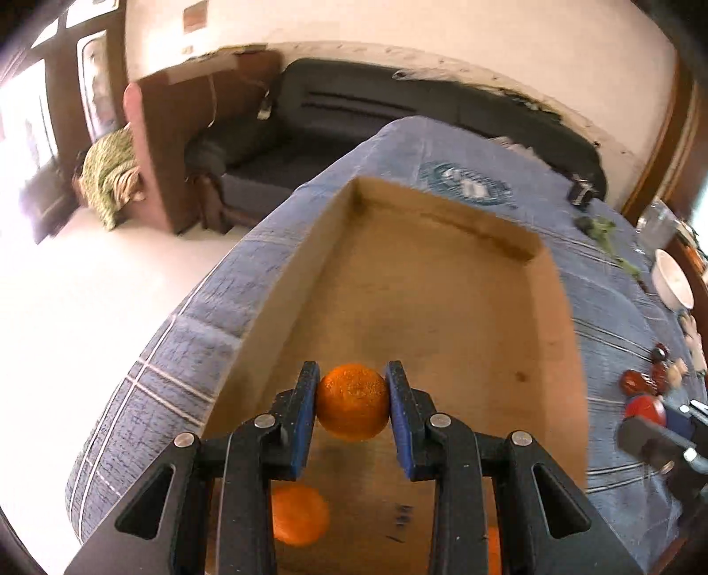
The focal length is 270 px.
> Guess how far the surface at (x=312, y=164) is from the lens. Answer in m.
About 1.075 m
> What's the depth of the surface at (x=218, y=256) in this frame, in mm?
About 1229 mm
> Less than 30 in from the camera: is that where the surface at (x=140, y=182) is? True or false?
False
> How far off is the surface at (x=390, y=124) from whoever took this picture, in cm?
About 47.2 cm
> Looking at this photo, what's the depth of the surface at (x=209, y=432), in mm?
About 100 mm
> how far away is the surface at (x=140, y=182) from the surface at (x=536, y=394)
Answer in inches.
About 64.5 in
